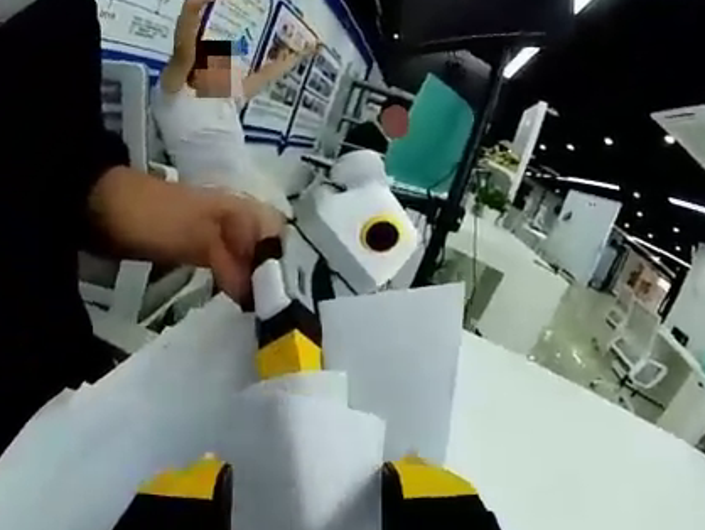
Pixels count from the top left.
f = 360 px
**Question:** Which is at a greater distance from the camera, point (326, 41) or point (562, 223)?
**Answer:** Point (326, 41)

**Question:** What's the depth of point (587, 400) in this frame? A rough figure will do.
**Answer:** About 0.5 m

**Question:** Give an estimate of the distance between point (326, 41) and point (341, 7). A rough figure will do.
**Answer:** About 0.5 m

